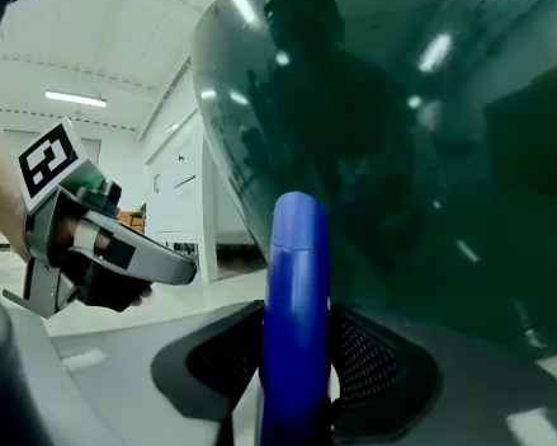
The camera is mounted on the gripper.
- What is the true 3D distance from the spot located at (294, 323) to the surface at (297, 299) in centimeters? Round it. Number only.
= 1
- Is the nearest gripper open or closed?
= Closed around a blue object
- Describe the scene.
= A gripper with dark textured fingers holds a smooth blue cylindrical object in front of a large, shiny dark green surface. On the left, a hand is at another gripper device carrying a black-and-white square marker. White cabinets and a lit ceiling light are visible in the room behind.
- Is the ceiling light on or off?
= The ceiling light is on.
